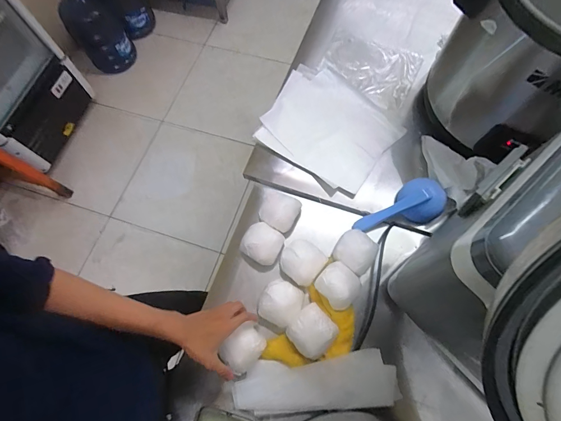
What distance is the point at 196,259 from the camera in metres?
1.647

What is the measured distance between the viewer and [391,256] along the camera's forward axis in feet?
2.319

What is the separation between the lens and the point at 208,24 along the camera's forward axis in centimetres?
224.8

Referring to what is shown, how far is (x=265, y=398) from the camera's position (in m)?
0.577

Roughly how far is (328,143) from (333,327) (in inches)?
17.38

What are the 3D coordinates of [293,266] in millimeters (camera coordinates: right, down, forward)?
(26, 113, 629)

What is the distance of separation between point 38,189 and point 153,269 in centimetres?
86.5

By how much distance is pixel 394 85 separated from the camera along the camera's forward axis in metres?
0.857

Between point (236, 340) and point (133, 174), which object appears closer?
point (236, 340)

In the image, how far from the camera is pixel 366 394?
564mm

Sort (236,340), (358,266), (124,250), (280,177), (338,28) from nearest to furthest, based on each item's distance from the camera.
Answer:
(236,340), (358,266), (280,177), (338,28), (124,250)

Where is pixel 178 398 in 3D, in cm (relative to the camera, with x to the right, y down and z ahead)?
(-19.7, 36.4, 60.7)

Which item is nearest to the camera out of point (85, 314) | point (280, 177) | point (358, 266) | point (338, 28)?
point (85, 314)

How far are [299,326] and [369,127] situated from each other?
1.689 feet

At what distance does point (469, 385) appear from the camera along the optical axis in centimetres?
57.3

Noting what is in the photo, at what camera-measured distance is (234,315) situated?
56.9 cm

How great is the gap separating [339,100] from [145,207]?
50.29 inches

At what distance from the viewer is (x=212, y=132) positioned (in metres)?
1.891

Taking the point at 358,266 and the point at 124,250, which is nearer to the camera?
the point at 358,266

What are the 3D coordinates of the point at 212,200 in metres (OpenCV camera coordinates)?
(-0.376, -0.054, 1.726)

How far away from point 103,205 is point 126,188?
0.152 meters

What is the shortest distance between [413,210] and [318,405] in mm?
429

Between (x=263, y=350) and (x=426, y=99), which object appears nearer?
(x=263, y=350)
